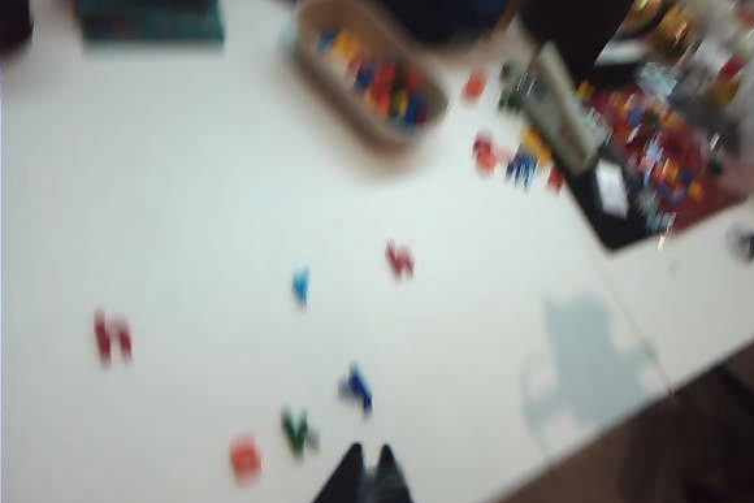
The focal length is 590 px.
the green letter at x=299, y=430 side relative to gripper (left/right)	left
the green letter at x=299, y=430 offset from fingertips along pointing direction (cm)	26
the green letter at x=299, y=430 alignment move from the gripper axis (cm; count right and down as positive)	[-9, 27]
